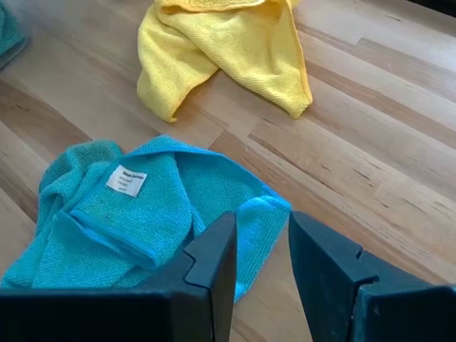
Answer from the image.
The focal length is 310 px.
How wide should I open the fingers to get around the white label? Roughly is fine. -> 2 centimetres
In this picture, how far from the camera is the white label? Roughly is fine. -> 25 centimetres
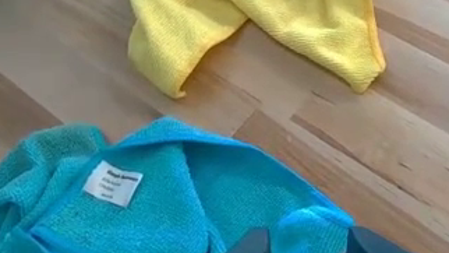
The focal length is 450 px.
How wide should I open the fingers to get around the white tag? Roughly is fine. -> 2 centimetres
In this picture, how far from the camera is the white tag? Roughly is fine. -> 25 centimetres
